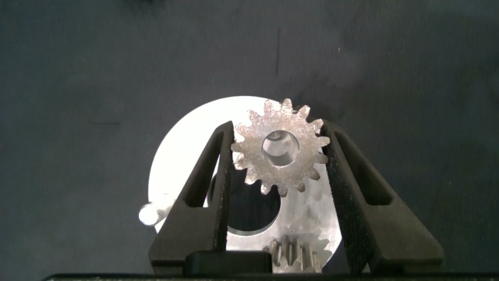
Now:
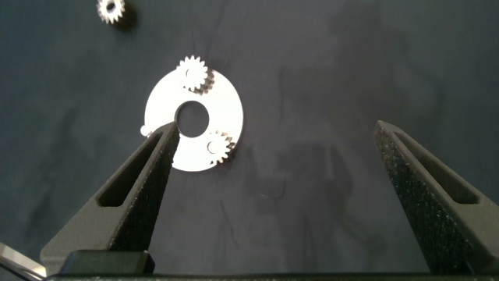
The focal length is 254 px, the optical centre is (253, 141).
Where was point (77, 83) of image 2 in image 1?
[31, 70]
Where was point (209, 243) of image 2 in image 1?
out of view
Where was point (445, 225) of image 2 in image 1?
on the gripper
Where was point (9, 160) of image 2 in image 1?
out of view
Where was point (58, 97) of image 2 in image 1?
out of view
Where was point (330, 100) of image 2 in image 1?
out of view
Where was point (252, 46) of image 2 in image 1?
[400, 96]
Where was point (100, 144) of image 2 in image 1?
[58, 195]
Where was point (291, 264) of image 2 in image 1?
out of view
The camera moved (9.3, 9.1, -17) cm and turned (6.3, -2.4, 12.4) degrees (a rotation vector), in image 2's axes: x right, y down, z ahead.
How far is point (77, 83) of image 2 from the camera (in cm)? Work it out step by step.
Same point in image 1: (31, 70)
Lens distortion: small
With the camera's turn undone = (31, 70) rotated by (-6.3, 2.4, -12.4) degrees = (45, 146)
Shift in y = 146 - 83 = 63 px
Pixels from centre = 146 - 141 = 5 px
Depth = (focal length * move down - pixels from centre * move ahead) / shift = (254 * 9.1 - 5 * (-17)) / 63 = (2311.4 - (-85)) / 63 = 2396.4 / 63 = 38.0 cm
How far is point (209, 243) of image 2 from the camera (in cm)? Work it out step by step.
Same point in image 1: out of view, so can't triangulate
Depth ≈ 33.7 cm
